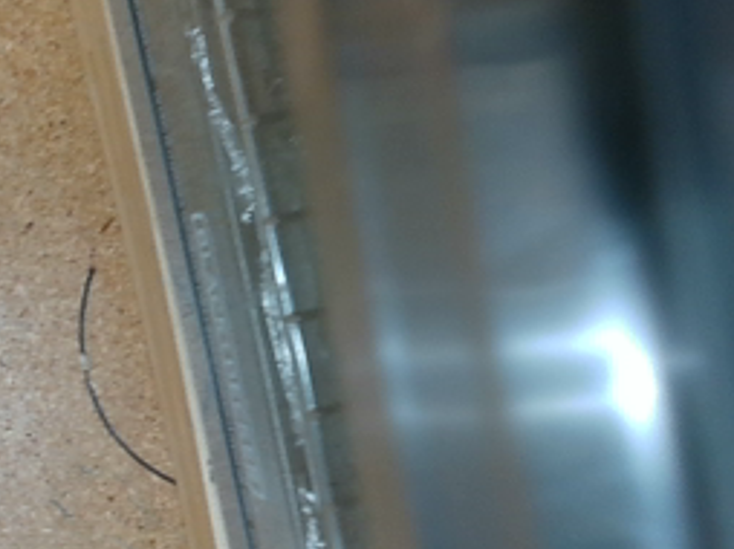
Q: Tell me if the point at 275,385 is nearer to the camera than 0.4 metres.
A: Yep.
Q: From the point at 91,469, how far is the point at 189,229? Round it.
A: Just about 0.11 metres.
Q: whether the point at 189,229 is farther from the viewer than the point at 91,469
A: Nope.
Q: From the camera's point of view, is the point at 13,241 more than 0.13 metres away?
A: Yep.
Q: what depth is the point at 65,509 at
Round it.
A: I'd say 0.28 metres.
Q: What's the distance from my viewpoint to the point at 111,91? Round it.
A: Approximately 0.27 metres.
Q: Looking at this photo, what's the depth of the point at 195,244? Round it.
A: 0.21 metres.
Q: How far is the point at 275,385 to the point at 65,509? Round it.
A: About 0.11 metres, straight-line.
